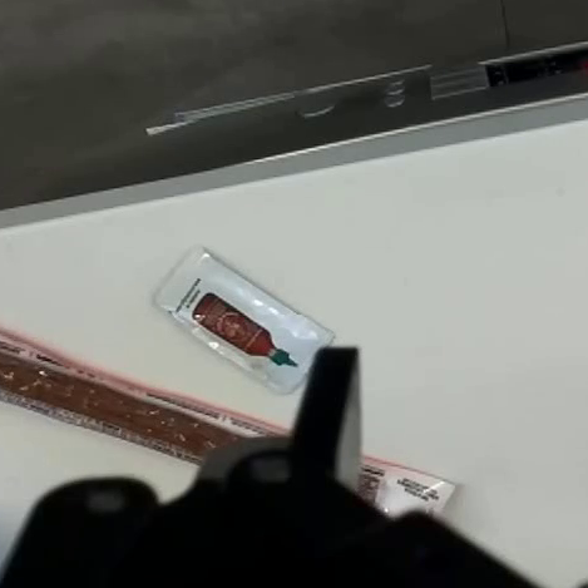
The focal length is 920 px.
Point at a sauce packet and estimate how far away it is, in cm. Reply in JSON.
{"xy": [221, 307], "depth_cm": 40.5}
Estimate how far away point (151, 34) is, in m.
1.19
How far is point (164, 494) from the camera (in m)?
0.45
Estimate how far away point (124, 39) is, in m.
1.19
